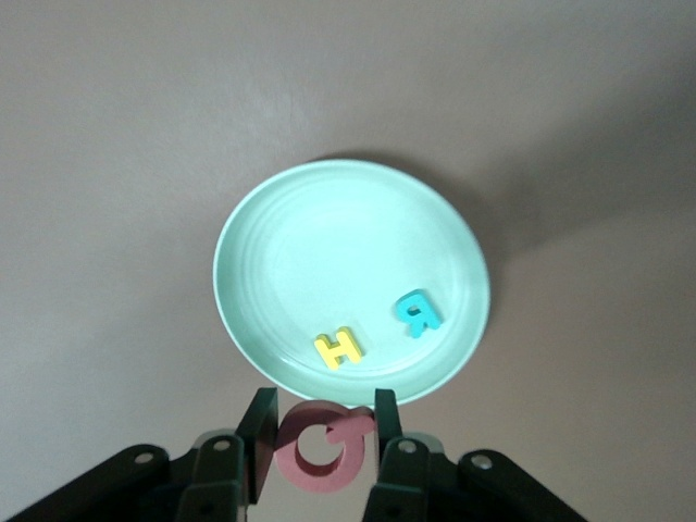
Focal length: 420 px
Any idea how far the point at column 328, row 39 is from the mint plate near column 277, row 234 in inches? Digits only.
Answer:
5.4
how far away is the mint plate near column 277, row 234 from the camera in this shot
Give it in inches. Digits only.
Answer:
12.4
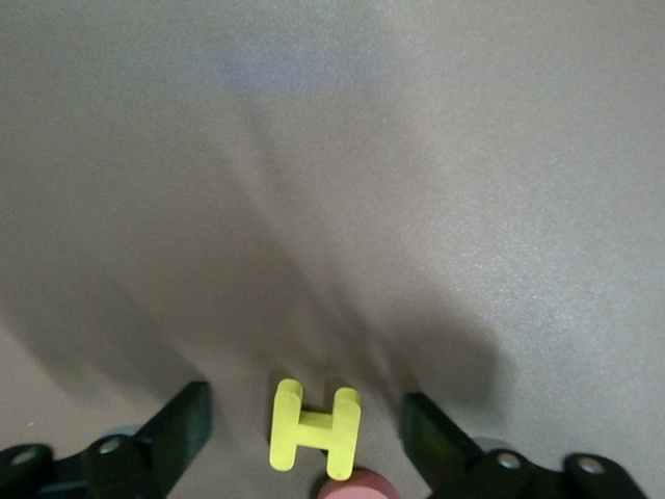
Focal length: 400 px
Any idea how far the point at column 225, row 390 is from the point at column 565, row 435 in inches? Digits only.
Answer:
4.7
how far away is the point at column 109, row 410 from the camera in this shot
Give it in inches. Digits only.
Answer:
5.9
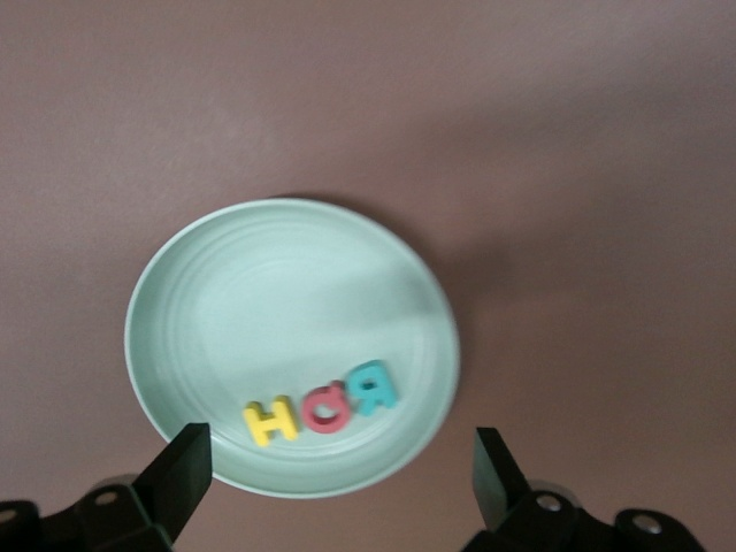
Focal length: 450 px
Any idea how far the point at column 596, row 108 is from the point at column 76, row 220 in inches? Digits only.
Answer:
12.4
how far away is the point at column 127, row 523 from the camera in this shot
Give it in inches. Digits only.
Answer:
3.7
